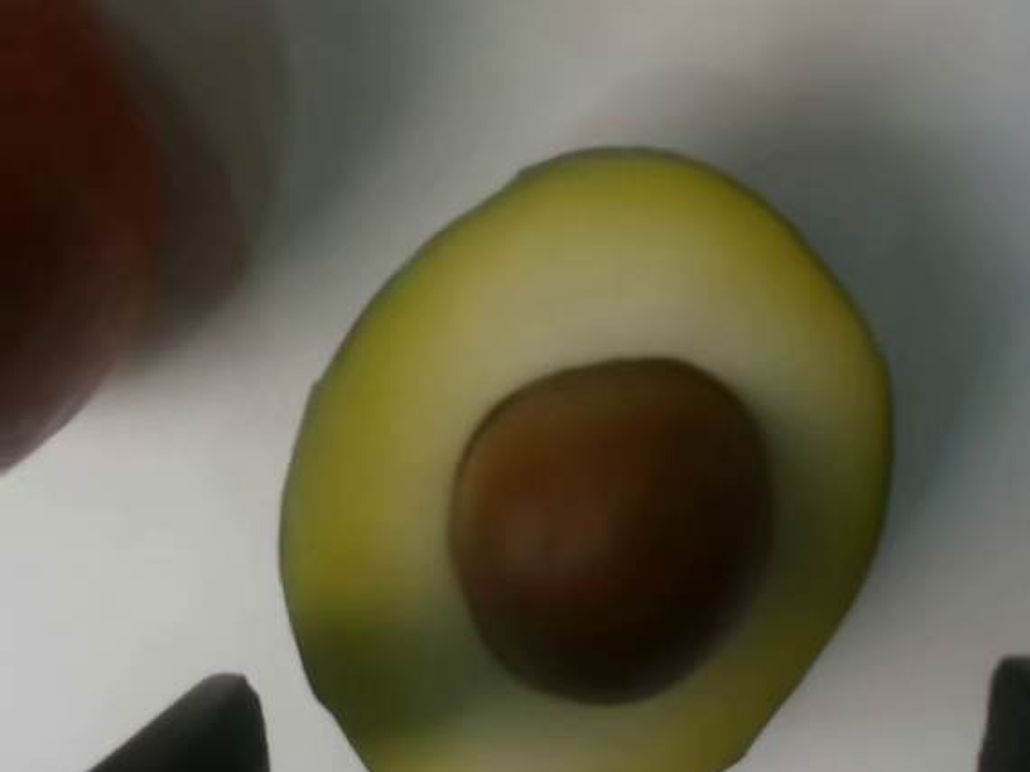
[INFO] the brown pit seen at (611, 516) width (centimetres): 3.5
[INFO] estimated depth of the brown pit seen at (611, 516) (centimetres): 10.8
